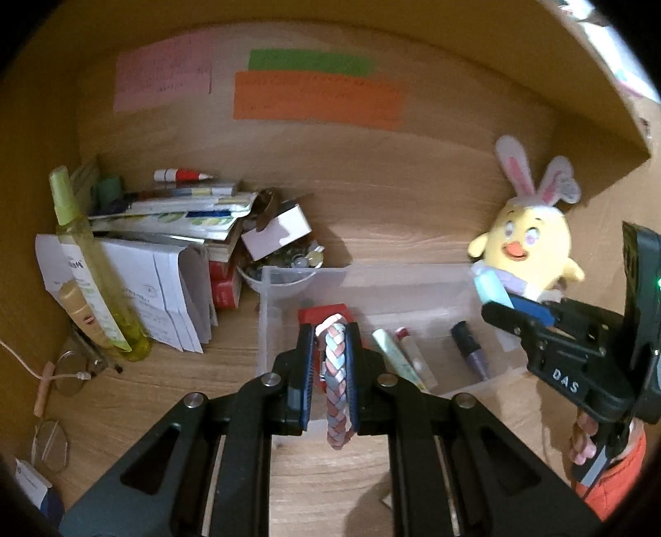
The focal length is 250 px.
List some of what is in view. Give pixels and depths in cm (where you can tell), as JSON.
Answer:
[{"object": "braided bracelet", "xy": [337, 384]}, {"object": "clear plastic bin", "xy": [372, 284]}, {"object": "small cardboard box", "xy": [277, 233], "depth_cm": 27.2}, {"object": "green spray bottle", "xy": [95, 281]}]

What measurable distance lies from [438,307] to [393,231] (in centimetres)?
13.3

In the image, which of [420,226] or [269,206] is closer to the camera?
[269,206]

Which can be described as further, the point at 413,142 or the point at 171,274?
the point at 413,142

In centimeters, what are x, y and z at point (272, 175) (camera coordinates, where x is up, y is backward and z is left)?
(11.7, -30.3, 7.2)

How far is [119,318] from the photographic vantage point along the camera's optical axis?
187mm

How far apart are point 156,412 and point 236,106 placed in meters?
0.35

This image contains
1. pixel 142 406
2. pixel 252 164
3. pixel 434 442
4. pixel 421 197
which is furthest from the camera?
pixel 421 197

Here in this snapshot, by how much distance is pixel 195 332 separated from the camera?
0.721 ft

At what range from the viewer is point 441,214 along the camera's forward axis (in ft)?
1.23

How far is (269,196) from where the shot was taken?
0.27 meters

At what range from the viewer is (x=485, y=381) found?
16.6 centimetres

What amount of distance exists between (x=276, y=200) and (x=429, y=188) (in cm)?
22.5

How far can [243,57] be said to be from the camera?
20.4 cm

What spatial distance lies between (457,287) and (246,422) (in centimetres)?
32.5

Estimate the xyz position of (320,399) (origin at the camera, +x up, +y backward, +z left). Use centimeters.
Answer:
(-12.5, -21.5, 0.8)

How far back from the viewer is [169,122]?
0.23 m

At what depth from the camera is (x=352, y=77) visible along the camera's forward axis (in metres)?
0.24
